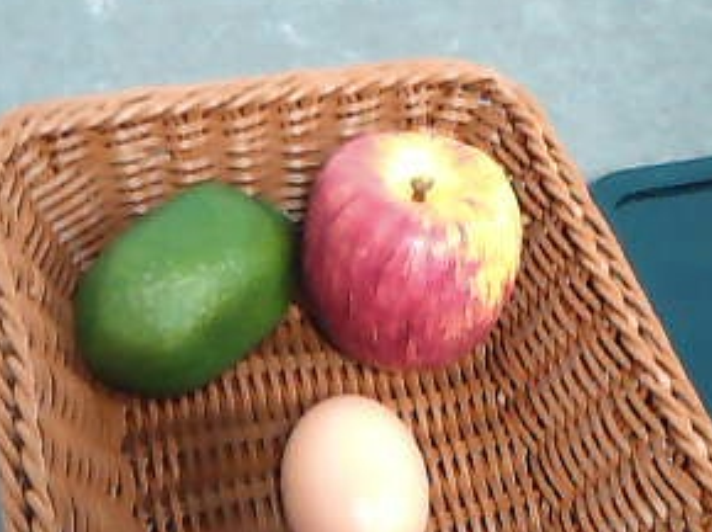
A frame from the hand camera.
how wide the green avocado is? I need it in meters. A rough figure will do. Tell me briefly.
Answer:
About 0.05 m, judging by the image.
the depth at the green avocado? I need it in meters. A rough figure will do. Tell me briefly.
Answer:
Around 0.34 m.
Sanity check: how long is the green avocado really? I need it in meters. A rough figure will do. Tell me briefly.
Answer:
About 0.08 m.
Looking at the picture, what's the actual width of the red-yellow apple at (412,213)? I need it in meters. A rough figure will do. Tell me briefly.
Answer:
Looks like 0.07 m.
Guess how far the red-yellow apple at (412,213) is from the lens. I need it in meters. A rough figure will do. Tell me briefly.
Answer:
Roughly 0.33 m.
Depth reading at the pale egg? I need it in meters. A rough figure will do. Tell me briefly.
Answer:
Estimated at 0.32 m.
